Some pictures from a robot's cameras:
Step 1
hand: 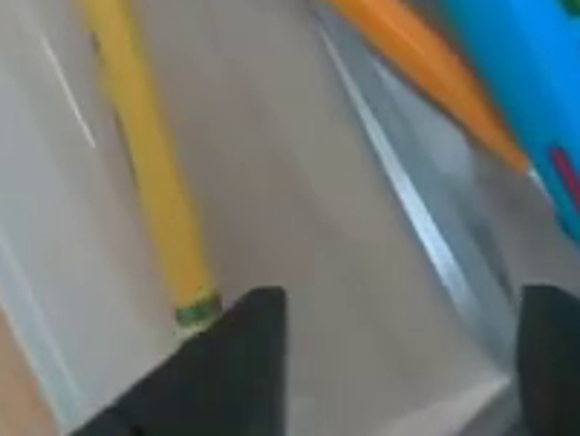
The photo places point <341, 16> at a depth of 5.5 inches.
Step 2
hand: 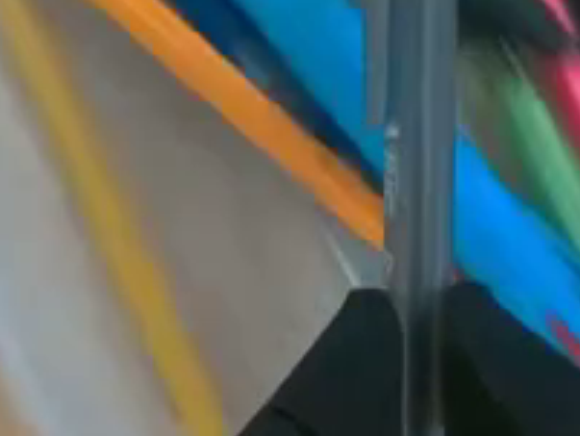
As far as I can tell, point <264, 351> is 6.5 inches from the camera.
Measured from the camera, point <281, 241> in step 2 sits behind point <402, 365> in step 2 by 3.0 inches.
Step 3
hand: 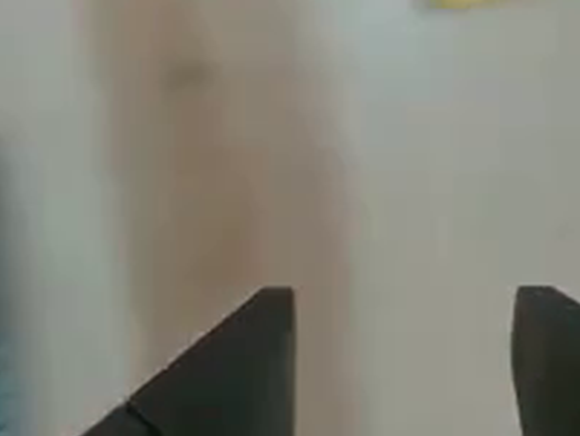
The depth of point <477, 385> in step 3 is 7.3 inches.
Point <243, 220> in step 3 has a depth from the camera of 6.8 inches.
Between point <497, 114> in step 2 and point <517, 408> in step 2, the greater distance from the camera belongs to point <497, 114> in step 2.
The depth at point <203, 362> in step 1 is 3.4 inches.
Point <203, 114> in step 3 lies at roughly 6.6 inches from the camera.
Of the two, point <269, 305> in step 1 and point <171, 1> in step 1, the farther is point <171, 1> in step 1.
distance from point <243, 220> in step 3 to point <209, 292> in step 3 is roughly 0.6 inches
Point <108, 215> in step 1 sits 5.9 inches from the camera.
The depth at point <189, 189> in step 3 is 6.7 inches.
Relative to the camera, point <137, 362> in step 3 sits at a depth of 6.8 inches.
